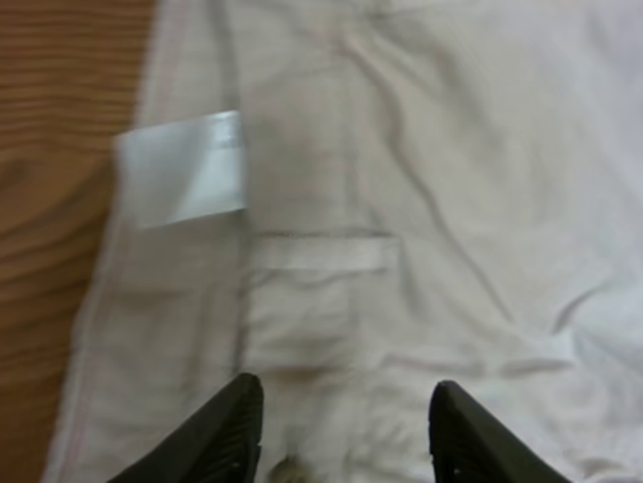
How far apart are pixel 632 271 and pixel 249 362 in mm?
179

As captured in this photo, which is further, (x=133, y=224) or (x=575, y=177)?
(x=575, y=177)

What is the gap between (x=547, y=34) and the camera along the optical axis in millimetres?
188

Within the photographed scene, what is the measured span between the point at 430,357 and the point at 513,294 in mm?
46

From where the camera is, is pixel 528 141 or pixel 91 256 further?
pixel 528 141

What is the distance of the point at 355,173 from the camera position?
177 millimetres

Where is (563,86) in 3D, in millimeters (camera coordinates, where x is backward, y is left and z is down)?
(-189, -110, -70)

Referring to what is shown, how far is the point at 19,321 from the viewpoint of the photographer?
16.2 centimetres

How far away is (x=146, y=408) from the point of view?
0.548 feet

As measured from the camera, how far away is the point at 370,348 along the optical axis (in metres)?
0.178

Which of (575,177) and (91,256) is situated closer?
(91,256)

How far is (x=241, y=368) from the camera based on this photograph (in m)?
0.172

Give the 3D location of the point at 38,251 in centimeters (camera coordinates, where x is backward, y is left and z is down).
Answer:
(-16.3, 10.2, 0.4)

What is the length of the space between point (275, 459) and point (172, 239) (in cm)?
9.5

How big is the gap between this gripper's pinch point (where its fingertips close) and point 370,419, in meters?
0.093

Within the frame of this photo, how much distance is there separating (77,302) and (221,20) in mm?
119

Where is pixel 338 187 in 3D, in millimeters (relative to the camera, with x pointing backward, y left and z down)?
(-177, -7, -22)

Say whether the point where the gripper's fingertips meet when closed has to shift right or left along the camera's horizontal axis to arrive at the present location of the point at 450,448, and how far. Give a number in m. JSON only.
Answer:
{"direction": "right", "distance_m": 0.018}

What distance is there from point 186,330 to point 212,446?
111 mm

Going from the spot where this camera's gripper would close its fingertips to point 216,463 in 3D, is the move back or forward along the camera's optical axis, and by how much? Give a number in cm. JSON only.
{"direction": "back", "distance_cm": 2.9}

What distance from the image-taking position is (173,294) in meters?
0.168

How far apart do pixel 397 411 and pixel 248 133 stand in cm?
12.8

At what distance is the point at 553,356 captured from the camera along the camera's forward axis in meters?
0.189

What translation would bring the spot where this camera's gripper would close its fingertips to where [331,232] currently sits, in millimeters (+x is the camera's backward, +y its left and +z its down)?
(-81, 1, -38)

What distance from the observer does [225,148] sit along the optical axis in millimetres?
171
